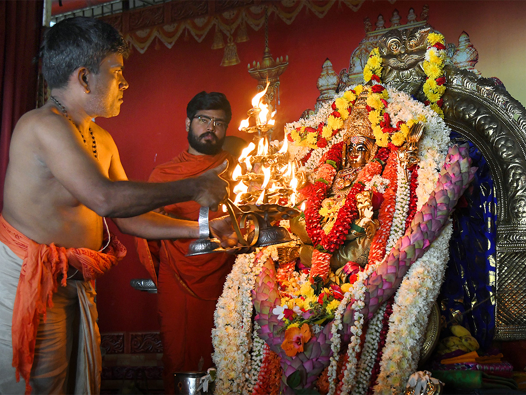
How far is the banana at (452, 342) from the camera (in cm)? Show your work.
Endpoints: (442, 343), (460, 339)
True size ~ 11.9 cm
Apparent size = sqrt((460 - 442)**2 + (343 - 339)**2) = 18 px
Focal length ~ 480 px
Distance from the camera = focal length * true size / apparent size = 480 * 11.9 / 18 = 317.3 cm
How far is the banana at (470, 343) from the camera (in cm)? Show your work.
Endpoints: (463, 336), (476, 350)
True size ~ 12.3 cm
Apparent size = sqrt((476 - 463)**2 + (350 - 336)**2) = 19 px
Distance from the camera = focal length * true size / apparent size = 480 * 12.3 / 19 = 310.7 cm
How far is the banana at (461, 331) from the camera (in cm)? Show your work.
Endpoints: (450, 326), (471, 335)
True size ~ 14.8 cm
Apparent size = sqrt((471 - 450)**2 + (335 - 326)**2) = 23 px
Distance from the camera = focal length * true size / apparent size = 480 * 14.8 / 23 = 308.9 cm
